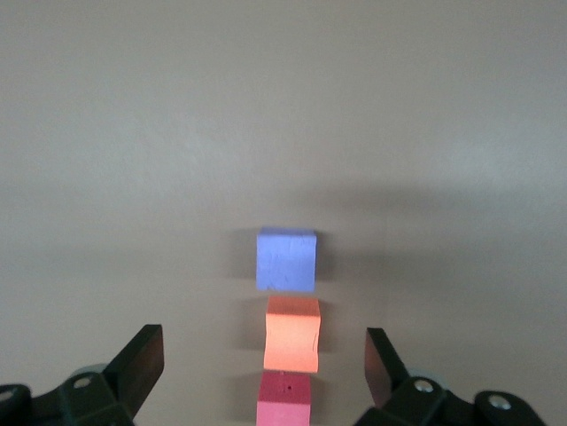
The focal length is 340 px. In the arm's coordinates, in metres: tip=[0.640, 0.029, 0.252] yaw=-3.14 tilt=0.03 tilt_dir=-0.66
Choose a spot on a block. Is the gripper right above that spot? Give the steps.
Block: at (284, 248)
Where the gripper would land: (281, 263)
Gap right in the image ≈ 0.003 m
Gap up in the image ≈ 0.015 m
Image right, in the arm's axes = (cos(yaw), sin(yaw)) = (cos(-3.14), sin(-3.14)) = (-1.000, -0.002)
Image up, in the arm's axes = (-sin(yaw), cos(yaw)) = (0.002, -1.000)
Move = gap right * image right + gap up * image up = 0.003 * (-1.000, -0.002) + 0.015 * (0.002, -1.000) = (-0.003, -0.015) m
Goal = tip + move = (0.640, 0.029) + (-0.003, -0.015) = (0.637, 0.014) m
Distance to move = sqrt((-0.003)^2 + (-0.015)^2) = 0.015 m
Lined up (within 0.02 m)? 0.015 < 0.02, so yes
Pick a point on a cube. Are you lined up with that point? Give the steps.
Cube: at (284, 397)
Where the gripper would land: (281, 263)
Gap right in the image ≈ -0.001 m
Gap up in the image ≈ -0.161 m
Image right, in the arm's axes = (cos(yaw), sin(yaw)) = (cos(-3.14), sin(-3.14)) = (-1.000, -0.002)
Image up, in the arm's axes = (-sin(yaw), cos(yaw)) = (0.002, -1.000)
Move = gap right * image right + gap up * image up = -0.001 * (-1.000, -0.002) + (-0.161) * (0.002, -1.000) = (0.001, 0.161) m
Goal = tip + move = (0.640, 0.029) + (0.001, 0.161) = (0.641, 0.190) m
Distance to move = sqrt(0.001^2 + 0.161^2) = 0.161 m
Lined up (within 0.02 m)? 0.161 >= 0.02, so no
